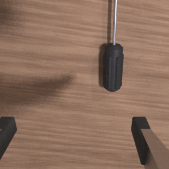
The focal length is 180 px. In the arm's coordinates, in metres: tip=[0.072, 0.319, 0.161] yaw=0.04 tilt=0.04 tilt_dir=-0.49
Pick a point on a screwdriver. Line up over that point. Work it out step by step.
Screwdriver: pixel (113, 52)
Spot straight below the gripper: (79, 60)
Error right in the picture ~ 0.035 m
Error up in the picture ~ 0.015 m
Picture right, in the arm's axes = (cos(yaw), sin(yaw)) = (cos(0.04), sin(0.04)) = (0.999, 0.040)
Picture up, in the arm's axes = (-sin(yaw), cos(yaw)) = (-0.040, 0.999)
Move = error right * picture right + error up * picture up = 0.035 * (0.999, 0.040) + 0.015 * (-0.040, 0.999) = (0.034, 0.016) m
Target = tip + move = (0.072, 0.319) + (0.034, 0.016) = (0.106, 0.335) m
Length of the move = sqrt(0.034**2 + 0.016**2) = 0.038 m
Lined up to begin with (within 0.02 m)? 0.038 >= 0.02, so no
